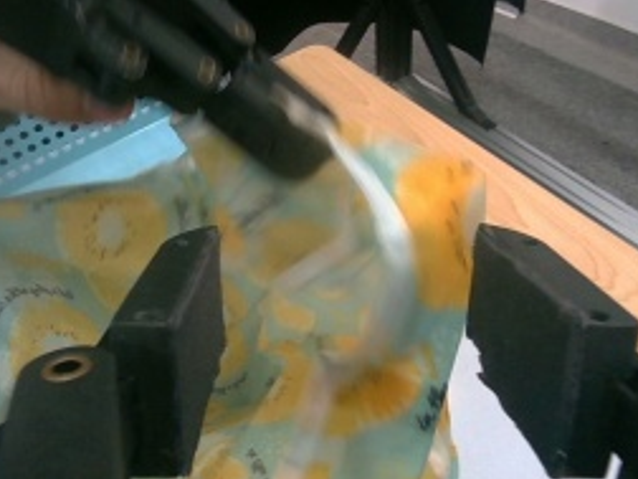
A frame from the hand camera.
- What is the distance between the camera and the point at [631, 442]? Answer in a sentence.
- Along the camera's viewing axis, the point at [631, 442] is 2.7 in out.
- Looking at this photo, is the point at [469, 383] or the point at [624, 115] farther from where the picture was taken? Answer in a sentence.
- When the point at [469, 383] and the point at [624, 115] are compared by camera distance, the farther is the point at [624, 115].
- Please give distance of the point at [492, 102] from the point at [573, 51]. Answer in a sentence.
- As the crow flies, the point at [492, 102] to the point at [573, 51] is 13.3 in.
